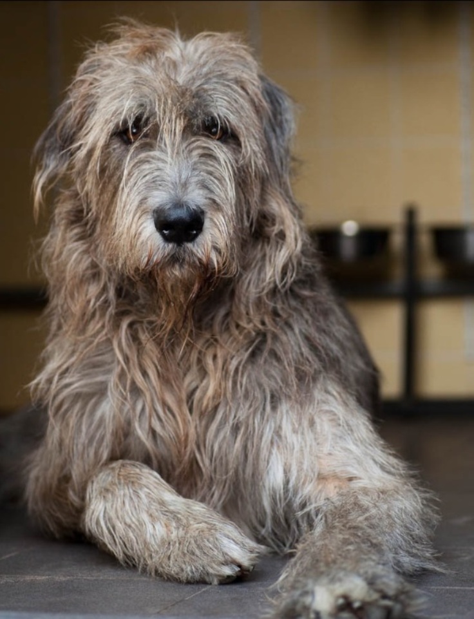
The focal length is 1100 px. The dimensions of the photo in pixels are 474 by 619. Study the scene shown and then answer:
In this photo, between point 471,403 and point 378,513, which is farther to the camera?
point 471,403

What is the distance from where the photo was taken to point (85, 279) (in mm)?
3402

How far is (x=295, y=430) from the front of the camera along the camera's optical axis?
10.7 feet

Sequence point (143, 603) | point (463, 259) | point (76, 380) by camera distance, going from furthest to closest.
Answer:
point (463, 259)
point (76, 380)
point (143, 603)

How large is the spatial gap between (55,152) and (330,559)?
5.69 ft

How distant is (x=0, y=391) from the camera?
26.0 feet

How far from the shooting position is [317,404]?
3.32 m

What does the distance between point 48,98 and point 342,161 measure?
2129 mm

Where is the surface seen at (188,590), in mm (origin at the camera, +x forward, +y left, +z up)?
(2766, 122, -705)

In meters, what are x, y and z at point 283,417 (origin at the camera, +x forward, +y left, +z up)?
(3.29, -0.14, -0.32)

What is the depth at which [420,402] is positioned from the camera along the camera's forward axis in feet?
25.2

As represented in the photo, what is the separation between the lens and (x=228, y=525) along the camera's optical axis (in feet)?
9.62

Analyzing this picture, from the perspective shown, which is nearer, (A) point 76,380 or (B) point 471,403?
(A) point 76,380

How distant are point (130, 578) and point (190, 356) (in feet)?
2.33

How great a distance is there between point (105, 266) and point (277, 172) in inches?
25.3

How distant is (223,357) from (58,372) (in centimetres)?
54

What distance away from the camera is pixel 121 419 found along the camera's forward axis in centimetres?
333

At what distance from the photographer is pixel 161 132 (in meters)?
3.21

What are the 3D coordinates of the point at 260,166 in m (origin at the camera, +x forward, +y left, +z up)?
(3.40, -0.07, 0.44)

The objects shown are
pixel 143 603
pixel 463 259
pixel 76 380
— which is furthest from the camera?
pixel 463 259

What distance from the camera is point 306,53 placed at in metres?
7.69

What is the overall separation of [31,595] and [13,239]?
17.8ft

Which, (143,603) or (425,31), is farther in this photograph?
(425,31)
